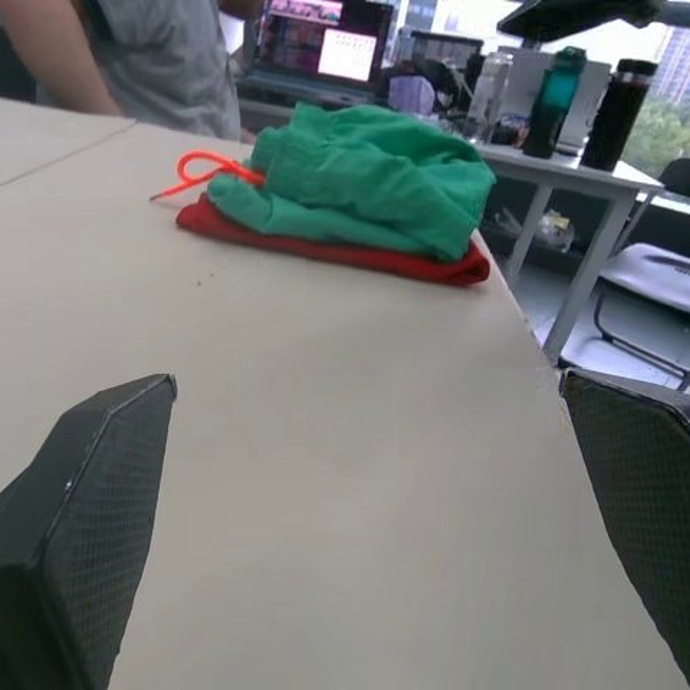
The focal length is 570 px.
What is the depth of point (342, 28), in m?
1.305
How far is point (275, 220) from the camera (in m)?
0.394
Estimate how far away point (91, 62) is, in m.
0.821
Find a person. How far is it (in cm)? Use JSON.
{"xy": [120, 58], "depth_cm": 90.1}
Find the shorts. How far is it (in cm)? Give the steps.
Position in the image: (377, 178)
Edges: (248, 159), (488, 196)
Size in the image = √((488 − 248)² + (196 − 159)²) = 243 px
Actual size ≈ 18.2 cm
Distance from the camera = focal length × actual size / size in the image = 570 × 18.2 / 243 = 42.7 cm
